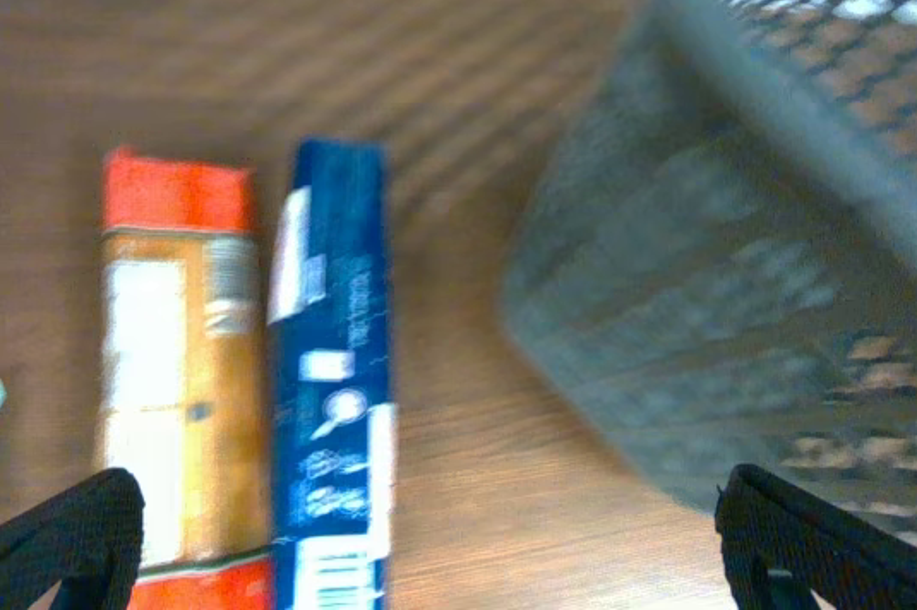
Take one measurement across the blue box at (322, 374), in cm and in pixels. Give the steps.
True span ≈ 5.7 cm
Edges: (277, 375), (390, 373)
Span in pixels = √((390 − 277)² + (375 − 373)²) = 113 px
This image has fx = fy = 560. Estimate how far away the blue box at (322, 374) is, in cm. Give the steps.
Depth = focal length × true span / span in pixels = 560 × 5.7 / 113 = 28.2 cm
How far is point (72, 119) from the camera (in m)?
0.367
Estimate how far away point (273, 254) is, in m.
0.369
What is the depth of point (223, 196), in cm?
34.0
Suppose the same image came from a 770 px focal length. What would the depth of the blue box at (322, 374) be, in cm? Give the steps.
Depth = focal length × true span / span in pixels = 770 × 5.7 / 113 = 38.8 cm
